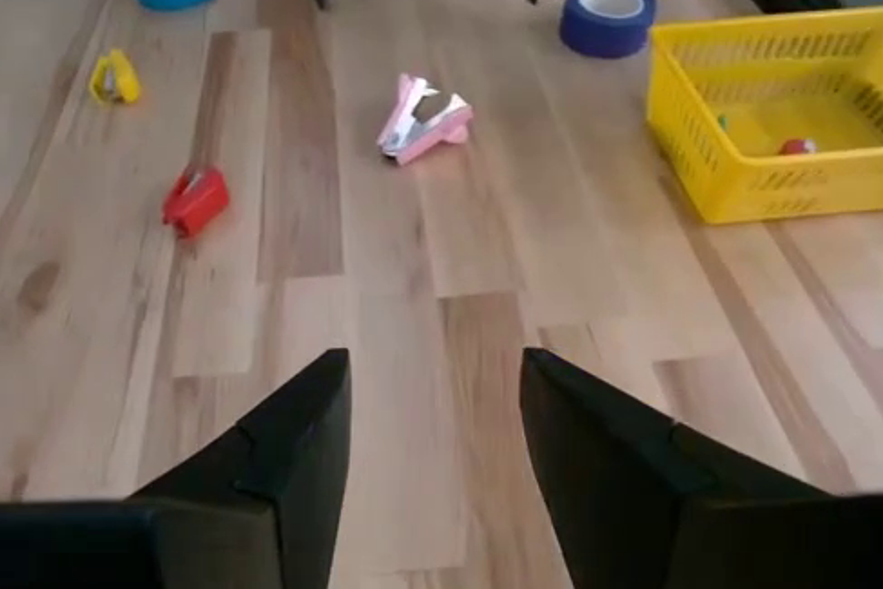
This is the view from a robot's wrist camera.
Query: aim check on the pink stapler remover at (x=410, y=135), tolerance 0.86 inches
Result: Yes
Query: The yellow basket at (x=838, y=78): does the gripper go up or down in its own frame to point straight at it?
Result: up
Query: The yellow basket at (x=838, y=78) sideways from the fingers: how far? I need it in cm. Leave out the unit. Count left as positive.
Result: -26.1
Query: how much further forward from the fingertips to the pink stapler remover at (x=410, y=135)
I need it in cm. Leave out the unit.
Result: 25.0
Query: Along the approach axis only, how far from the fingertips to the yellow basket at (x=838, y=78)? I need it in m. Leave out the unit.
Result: 0.275
